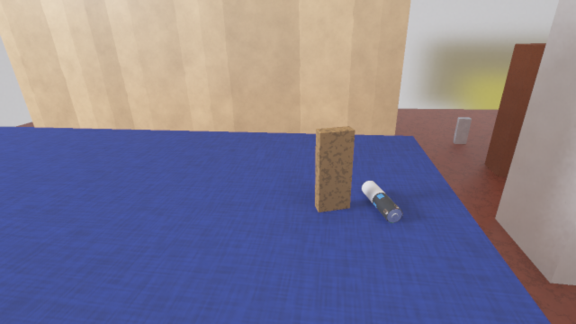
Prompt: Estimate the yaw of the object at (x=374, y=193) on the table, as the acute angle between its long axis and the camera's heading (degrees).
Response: 9

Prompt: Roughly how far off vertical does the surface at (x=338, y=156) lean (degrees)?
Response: 0

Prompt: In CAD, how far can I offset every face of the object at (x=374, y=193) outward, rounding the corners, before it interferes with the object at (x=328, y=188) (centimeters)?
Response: 2.5

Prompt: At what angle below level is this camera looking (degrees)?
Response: 23

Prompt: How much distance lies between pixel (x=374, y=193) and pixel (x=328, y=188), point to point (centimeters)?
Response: 5.7

